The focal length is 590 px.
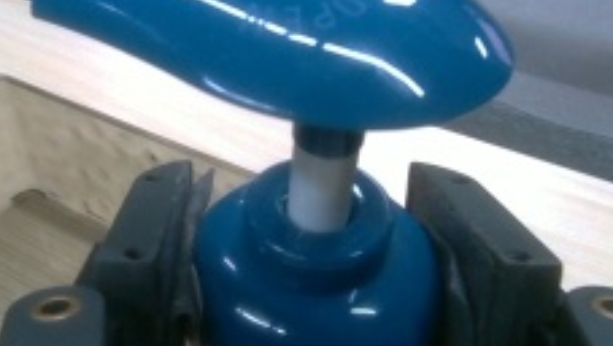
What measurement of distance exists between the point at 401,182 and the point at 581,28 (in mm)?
1834

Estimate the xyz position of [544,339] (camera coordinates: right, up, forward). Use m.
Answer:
(0.027, -0.019, 0.072)

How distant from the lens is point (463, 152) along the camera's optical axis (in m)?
0.375

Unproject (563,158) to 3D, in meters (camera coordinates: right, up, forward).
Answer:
(0.601, 0.036, 1.457)

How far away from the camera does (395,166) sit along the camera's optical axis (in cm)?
36.2

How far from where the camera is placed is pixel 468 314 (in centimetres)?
7.7

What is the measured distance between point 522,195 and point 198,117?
20.2 centimetres

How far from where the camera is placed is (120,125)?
0.839 ft

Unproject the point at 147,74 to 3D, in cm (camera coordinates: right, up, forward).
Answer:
(-11.5, 7.1, 41.3)

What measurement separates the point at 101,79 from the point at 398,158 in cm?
21.2

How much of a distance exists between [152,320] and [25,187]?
0.278 meters

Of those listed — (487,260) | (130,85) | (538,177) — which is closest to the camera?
(487,260)

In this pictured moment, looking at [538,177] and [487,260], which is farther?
[538,177]

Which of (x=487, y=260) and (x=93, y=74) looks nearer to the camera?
(x=487, y=260)

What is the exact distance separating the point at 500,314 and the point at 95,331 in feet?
0.155

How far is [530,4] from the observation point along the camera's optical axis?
2047 millimetres

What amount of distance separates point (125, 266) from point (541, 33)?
203.1cm

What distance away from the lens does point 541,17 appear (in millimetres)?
1985

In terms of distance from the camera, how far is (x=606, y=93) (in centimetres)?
167.2

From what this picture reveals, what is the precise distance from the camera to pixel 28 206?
307 mm

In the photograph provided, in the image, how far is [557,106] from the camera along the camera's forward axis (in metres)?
1.611

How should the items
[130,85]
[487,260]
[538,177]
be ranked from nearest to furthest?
[487,260], [538,177], [130,85]
